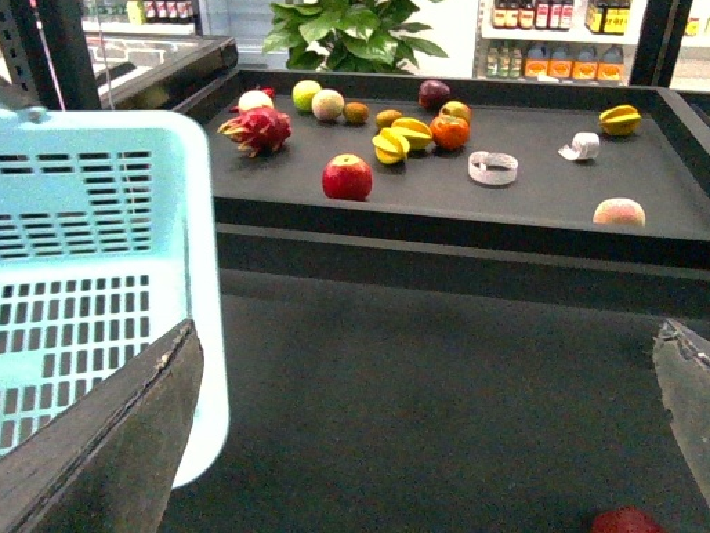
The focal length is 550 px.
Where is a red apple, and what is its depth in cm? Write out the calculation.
Position in the image: (346, 176)
Opposite edges: (322, 177), (372, 177)
Size in the image = 372 - 322 = 50 px
Real size ~ 9.1 cm
Depth = focal length * real size / size in the image = 550 * 9.1 / 50 = 100.1 cm
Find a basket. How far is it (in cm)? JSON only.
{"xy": [53, 286], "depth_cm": 52.1}
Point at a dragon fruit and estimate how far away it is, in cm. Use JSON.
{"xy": [254, 129], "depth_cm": 115.0}
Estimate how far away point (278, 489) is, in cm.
56.1
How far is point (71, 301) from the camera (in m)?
0.533
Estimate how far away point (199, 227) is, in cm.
41.1
